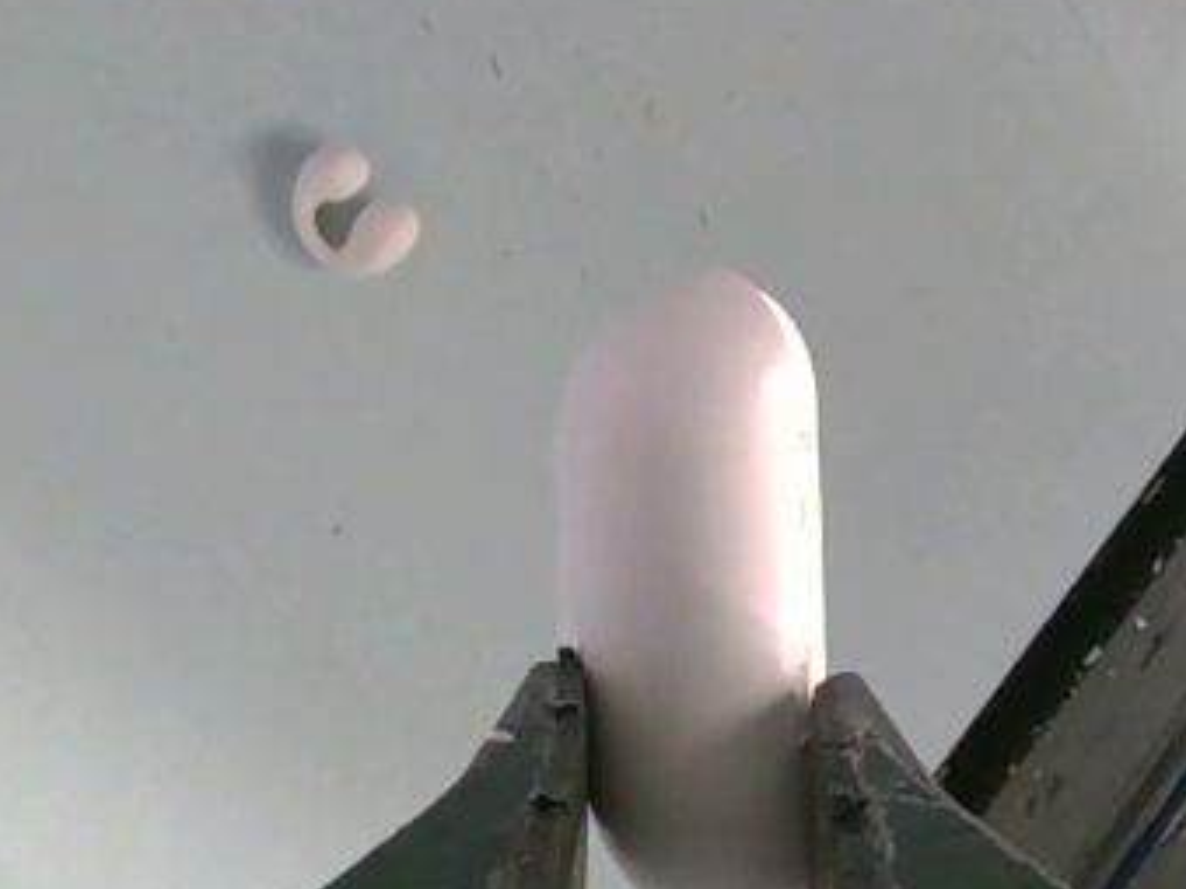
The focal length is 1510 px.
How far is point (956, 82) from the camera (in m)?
0.41
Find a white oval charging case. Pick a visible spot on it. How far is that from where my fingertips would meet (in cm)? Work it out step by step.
Where the fingertips would meet: at (715, 706), depth ≈ 14.9 cm
White oval charging case: at (690, 551), depth ≈ 13.6 cm
Ahead = object depth - fingertip depth = 13.6 - 14.9 = -1.3 cm
Right of the fingertips ≈ -0.2 cm
Down from the fingertips ≈ -1.6 cm
Distance = sqrt(ahead^2 + right^2 + down^2) = sqrt((-1.3)^2 + (-0.2)^2 + (-1.6)^2) = 2.1 cm
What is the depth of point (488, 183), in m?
0.34
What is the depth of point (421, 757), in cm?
34.6
